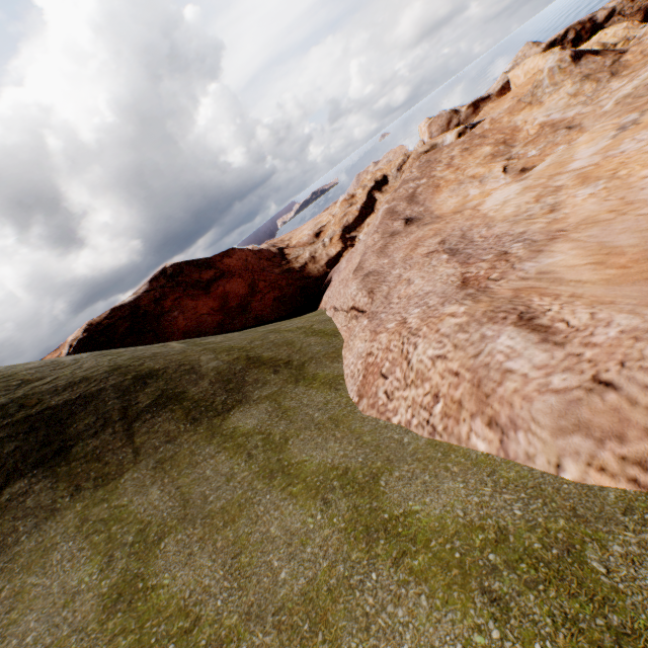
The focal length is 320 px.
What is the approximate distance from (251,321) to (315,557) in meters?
22.9

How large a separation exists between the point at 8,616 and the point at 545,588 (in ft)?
28.3

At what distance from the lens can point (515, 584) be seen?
329 cm

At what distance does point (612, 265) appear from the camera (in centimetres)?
659

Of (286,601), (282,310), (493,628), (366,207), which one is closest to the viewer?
(493,628)

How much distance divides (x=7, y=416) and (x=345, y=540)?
12001mm

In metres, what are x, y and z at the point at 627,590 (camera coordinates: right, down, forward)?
(2.75, 2.42, 2.94)

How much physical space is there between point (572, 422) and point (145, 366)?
13926 mm

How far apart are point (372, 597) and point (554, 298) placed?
606 centimetres

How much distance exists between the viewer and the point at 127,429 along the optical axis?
9977 mm

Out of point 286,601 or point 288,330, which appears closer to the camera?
point 286,601

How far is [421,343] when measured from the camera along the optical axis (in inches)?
302

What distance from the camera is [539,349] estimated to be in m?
5.53

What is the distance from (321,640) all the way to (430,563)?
1505mm

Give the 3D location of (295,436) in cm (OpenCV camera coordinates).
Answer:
(-73, 286, 820)

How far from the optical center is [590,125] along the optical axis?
17.0 m

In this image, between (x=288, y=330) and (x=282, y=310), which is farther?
(x=282, y=310)

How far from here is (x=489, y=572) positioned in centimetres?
354

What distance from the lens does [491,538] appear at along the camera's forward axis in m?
3.89

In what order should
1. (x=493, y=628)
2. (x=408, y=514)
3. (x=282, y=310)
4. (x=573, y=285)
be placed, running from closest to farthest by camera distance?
(x=493, y=628), (x=408, y=514), (x=573, y=285), (x=282, y=310)

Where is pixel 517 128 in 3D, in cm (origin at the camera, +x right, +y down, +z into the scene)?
(1433, -1447, 2394)

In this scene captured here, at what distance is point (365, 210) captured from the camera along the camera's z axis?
39125mm
